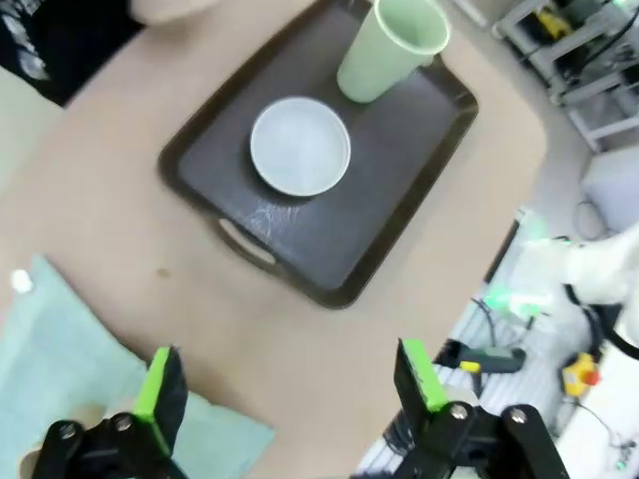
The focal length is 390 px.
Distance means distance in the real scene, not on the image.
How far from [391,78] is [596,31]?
168.9 centimetres

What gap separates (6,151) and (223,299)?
4.343ft

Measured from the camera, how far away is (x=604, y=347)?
771 millimetres

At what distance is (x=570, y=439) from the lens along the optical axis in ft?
2.287

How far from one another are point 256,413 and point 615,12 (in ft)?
6.526

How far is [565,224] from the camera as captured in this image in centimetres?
182.4

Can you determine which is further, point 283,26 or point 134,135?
point 283,26

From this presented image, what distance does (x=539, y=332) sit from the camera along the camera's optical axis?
735 millimetres

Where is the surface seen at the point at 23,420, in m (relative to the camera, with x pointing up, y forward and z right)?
(-0.225, 0.346, -0.370)

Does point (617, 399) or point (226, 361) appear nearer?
point (226, 361)

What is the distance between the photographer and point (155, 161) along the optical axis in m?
0.432

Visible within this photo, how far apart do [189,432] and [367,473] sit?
0.384 m

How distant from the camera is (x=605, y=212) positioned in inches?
74.30

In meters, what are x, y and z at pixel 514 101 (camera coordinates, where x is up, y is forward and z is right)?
(0.245, 0.602, 0.345)

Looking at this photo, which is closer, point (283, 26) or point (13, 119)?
point (283, 26)

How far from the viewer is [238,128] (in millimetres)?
459

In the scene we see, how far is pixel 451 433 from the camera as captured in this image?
0.089 m
